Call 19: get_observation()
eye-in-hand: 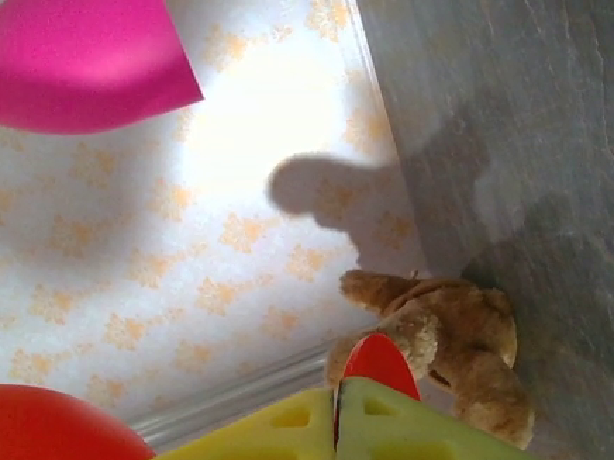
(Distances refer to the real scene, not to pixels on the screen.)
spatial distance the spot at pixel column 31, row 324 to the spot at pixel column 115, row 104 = 21.0 inches
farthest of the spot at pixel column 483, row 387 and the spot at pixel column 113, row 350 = the spot at pixel column 113, row 350
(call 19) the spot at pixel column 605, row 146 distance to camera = 10.4 inches
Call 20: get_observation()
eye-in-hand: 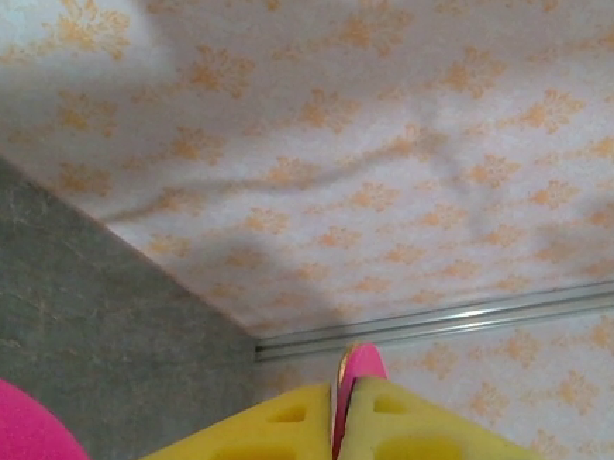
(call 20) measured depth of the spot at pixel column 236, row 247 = 26.5 inches
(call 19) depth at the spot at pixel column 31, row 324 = 27.7 inches
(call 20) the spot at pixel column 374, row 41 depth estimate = 15.8 inches
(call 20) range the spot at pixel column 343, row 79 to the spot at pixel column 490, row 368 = 21.8 inches
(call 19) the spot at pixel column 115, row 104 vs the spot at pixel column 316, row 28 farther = the spot at pixel column 316, row 28
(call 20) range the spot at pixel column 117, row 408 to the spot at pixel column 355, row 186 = 13.0 inches
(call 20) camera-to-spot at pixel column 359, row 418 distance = 3.0 inches
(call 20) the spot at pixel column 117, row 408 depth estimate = 22.8 inches
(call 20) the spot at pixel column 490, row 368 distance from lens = 32.0 inches
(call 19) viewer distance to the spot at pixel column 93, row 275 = 27.3 inches
